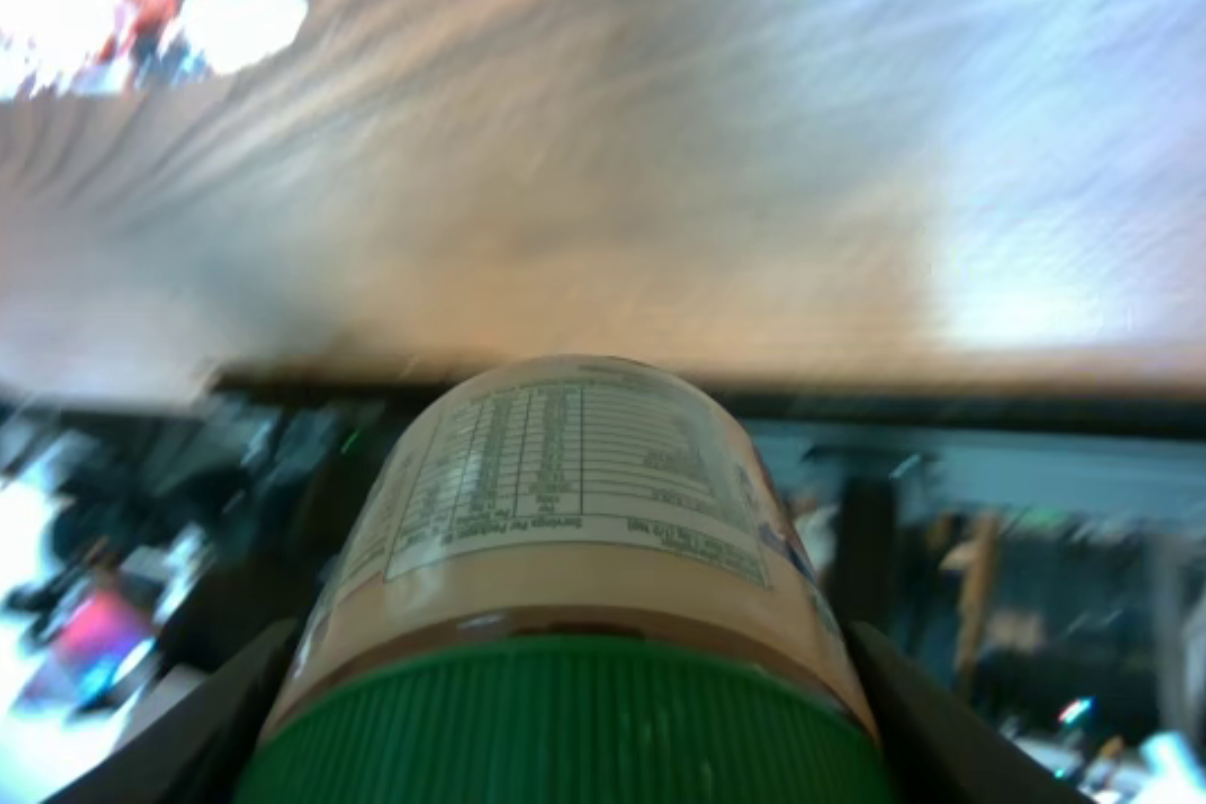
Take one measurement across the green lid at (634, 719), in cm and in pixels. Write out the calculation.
True size ≈ 5.0 cm
Edges: (298, 719), (844, 719)
Size in the image = 844 - 298 = 546 px
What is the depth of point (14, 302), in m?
0.450
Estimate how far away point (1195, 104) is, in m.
0.140
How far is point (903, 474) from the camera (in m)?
0.263
